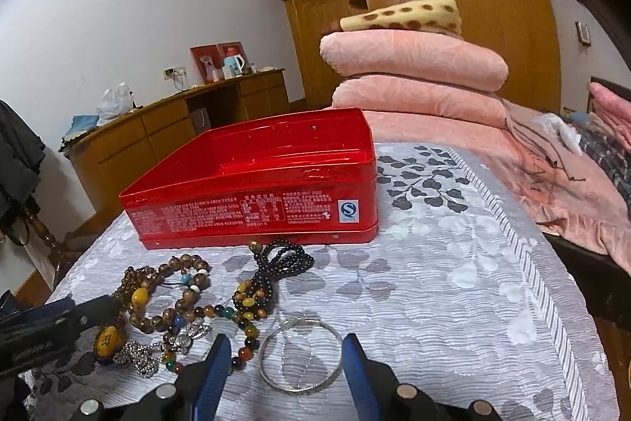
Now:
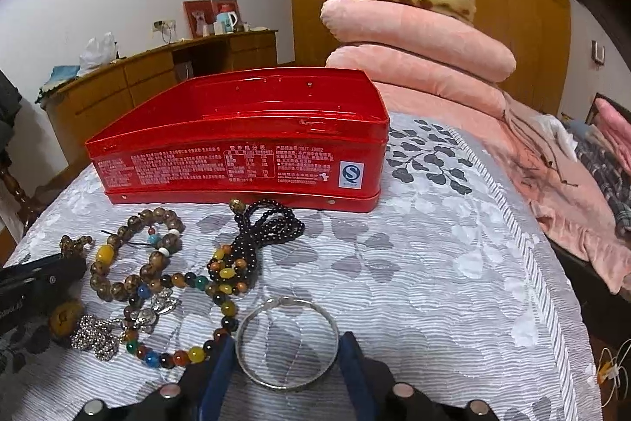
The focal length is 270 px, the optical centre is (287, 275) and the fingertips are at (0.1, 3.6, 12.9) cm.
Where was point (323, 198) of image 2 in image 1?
[328, 234]
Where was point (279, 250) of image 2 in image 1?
[292, 281]
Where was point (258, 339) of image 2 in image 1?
[275, 354]
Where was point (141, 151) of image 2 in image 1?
[169, 203]
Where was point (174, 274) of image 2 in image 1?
[206, 306]
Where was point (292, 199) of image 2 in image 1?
[302, 237]
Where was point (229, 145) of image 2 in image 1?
[244, 195]
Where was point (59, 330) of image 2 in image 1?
[104, 353]
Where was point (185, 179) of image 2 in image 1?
[210, 226]
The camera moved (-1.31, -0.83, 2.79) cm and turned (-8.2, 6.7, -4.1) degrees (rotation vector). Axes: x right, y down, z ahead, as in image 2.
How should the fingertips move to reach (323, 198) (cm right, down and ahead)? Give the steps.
In image 1: (328, 234)
Lens distortion: small
With the camera's turn undone = (328, 234) rotated by (8.2, -6.7, 4.1) degrees = (301, 196)
Disparity in x = 301 − 323 = -22 px
Pixels from centre = 301 − 287 = 14 px
Depth = (focal length × move right − pixels from centre × move ahead) ÷ disparity = (270 × (-1.31) − 14 × 2.79) ÷ (-22) = (-353.7 − 39.06) ÷ (-22) = -392.76 ÷ (-22) = 17.9 cm
Right of the camera ≈ 2.5 cm
Down from the camera ≈ -5.3 cm
Offset = (right, down, depth) − fingertips = (2.5, -5.3, 17.9) − (0.1, 3.6, 12.9) = (2.4, -8.9, 5.0) cm
Is that point where the fingertips would close? no
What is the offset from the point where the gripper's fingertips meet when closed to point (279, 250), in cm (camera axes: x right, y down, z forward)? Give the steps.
In image 1: (292, 281)
Lens distortion: small
With the camera's turn undone = (292, 281) rotated by (8.2, -6.7, 4.1) degrees = (261, 241)
Disparity in x = 261 − 279 = -18 px
Pixels from centre = 261 − 287 = -26 px
Depth = (focal length × move right − pixels from centre × move ahead) ÷ disparity = (270 × (-1.31) − (-26) × 2.79) ÷ (-18) = (-353.7 − (-72.54)) ÷ (-18) = -281.16 ÷ (-18) = 15.6 cm
Right of the camera = (x − centre x) × depth ÷ focal length = (279 − 287) × 15.6 ÷ 270 = -0.5 cm
Down from the camera = (y − centre y) × depth ÷ focal length = (250 − 275) × 15.6 ÷ 270 = -1.4 cm
Offset = (right, down, depth) − fingertips = (-0.5, -1.4, 15.6) − (0.1, 3.6, 12.9) = (-0.6, -5.0, 2.7) cm
Is that point where the fingertips would close? no
